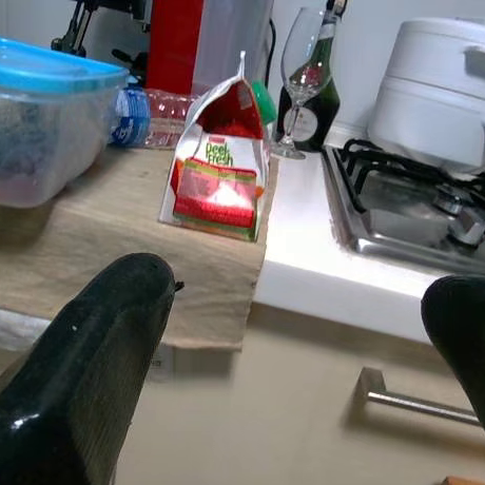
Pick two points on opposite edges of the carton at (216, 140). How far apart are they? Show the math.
True size ≈ 5.3 cm
Edges: (183, 133), (267, 151)
Size in pixels = √((267 − 183)² + (151 − 133)²) = 86 px
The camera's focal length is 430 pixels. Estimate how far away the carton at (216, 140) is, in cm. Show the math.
Distance from the camera = focal length × true size / size in pixels = 430 × 5.3 / 86 = 26.5 cm
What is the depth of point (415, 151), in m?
0.555
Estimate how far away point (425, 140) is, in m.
0.547
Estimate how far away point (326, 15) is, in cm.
62.2
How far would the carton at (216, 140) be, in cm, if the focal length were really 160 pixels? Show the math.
Distance from the camera = focal length × true size / size in pixels = 160 × 5.3 / 86 = 9.9 cm
